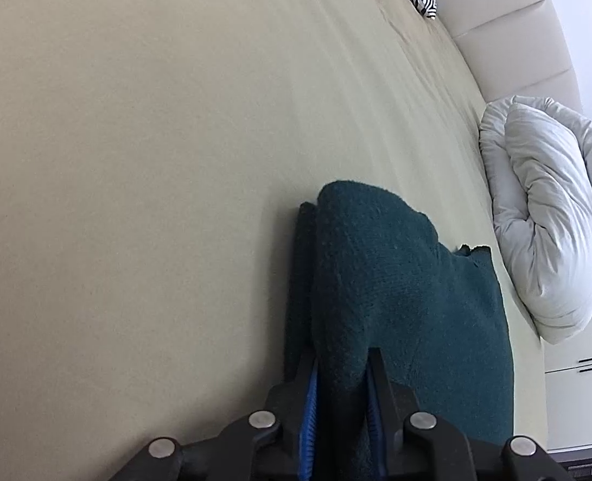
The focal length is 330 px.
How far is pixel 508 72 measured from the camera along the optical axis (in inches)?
47.23

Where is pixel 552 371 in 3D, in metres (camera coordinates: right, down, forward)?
(1.456, 0.734, 1.372)

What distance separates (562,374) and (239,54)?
6.908ft

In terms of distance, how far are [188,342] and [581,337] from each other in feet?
6.880

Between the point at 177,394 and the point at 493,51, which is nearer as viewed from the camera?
the point at 177,394

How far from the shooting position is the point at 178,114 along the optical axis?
10.7 centimetres

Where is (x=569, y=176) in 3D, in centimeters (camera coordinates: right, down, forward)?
(55.8, -15.1, 50.9)

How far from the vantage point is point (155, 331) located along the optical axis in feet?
0.271

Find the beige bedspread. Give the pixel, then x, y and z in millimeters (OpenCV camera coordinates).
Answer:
[121,165], at (-52, -23, 87)

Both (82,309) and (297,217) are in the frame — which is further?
(297,217)

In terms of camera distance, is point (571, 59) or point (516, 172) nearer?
point (516, 172)

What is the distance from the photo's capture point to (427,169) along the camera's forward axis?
1.002 feet

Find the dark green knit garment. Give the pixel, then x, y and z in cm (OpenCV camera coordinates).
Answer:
(392,285), at (4.0, 1.8, 13.2)

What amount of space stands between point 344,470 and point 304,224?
9.5cm

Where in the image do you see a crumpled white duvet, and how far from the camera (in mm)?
[560, 214], 491 mm

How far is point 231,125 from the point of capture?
0.413 ft

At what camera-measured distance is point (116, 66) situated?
0.299 feet

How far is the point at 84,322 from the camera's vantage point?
0.225 ft

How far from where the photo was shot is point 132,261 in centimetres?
8.4

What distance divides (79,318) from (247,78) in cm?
12.1
